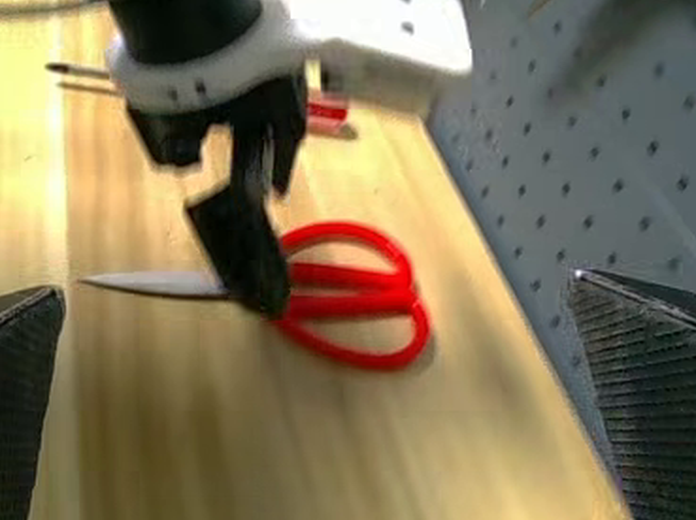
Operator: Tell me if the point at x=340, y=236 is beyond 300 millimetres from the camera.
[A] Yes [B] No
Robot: [A]
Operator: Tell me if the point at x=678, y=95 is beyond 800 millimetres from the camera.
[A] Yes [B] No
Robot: [B]
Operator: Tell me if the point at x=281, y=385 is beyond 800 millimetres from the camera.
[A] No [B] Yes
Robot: [A]
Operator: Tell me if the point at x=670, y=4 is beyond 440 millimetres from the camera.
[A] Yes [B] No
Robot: [B]
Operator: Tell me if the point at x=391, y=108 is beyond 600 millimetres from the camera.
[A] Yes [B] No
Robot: [B]
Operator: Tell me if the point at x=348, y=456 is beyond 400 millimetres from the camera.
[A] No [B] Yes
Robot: [A]
